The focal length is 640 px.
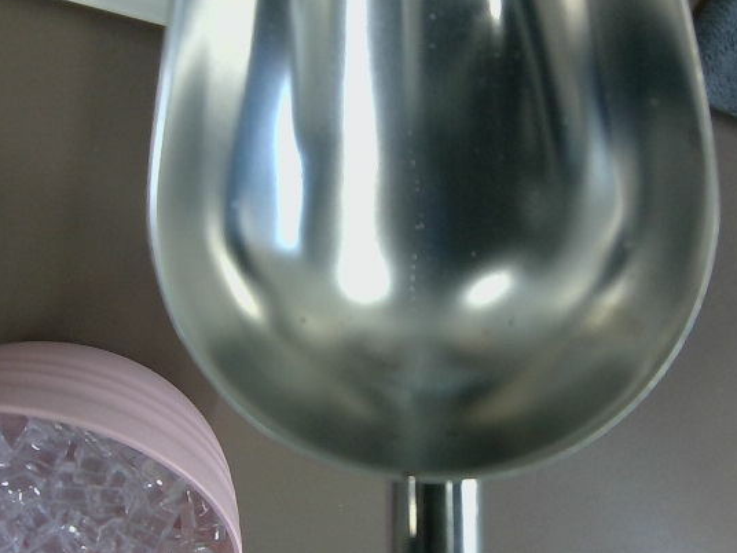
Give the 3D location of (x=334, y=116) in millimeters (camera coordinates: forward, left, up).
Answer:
(169, 9, 42)

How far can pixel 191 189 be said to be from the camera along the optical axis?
0.545 ft

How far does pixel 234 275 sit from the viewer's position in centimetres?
15.7

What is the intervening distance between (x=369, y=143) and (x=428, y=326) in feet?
0.166

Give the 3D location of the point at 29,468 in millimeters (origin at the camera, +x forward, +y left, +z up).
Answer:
(342, 183, -104)

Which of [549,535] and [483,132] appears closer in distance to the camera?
[483,132]

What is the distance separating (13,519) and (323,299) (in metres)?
0.298

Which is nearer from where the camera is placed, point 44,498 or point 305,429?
point 305,429

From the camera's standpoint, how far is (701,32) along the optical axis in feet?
0.928

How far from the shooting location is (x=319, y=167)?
16.5 centimetres

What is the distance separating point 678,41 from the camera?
18.6 cm

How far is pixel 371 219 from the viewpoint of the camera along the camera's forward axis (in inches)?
6.25

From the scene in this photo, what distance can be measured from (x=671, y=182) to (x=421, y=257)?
2.80 inches

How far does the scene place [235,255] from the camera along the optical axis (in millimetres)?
159

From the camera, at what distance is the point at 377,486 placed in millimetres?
422

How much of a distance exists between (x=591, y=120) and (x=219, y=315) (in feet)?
0.359

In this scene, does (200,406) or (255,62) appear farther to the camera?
(200,406)

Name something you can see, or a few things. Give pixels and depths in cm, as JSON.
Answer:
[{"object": "scoop", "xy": [435, 213], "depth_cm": 15.9}]
